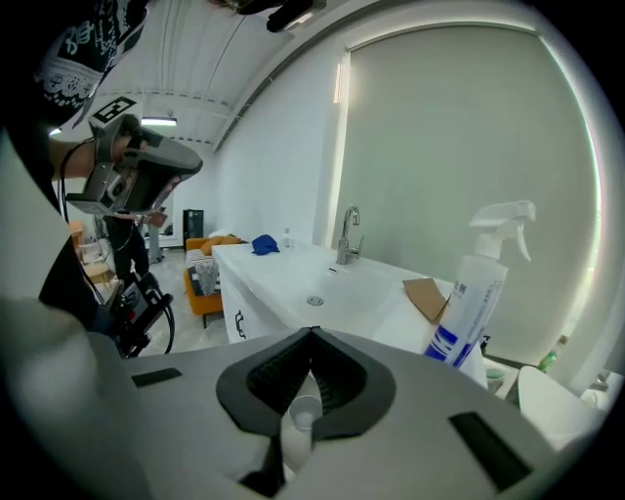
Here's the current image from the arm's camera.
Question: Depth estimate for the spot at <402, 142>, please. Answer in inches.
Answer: The spot at <402, 142> has a depth from the camera of 22.4 in.

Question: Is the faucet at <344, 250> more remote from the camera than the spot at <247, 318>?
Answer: Yes.

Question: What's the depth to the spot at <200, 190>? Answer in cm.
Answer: The camera sees the spot at <200, 190> at a depth of 284.8 cm.

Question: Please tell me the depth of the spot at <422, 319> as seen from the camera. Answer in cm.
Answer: The camera sees the spot at <422, 319> at a depth of 29.1 cm.

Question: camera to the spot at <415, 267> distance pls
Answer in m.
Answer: Measured from the camera, the spot at <415, 267> is 0.622 m away.

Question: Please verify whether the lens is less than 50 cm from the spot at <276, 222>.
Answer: No.

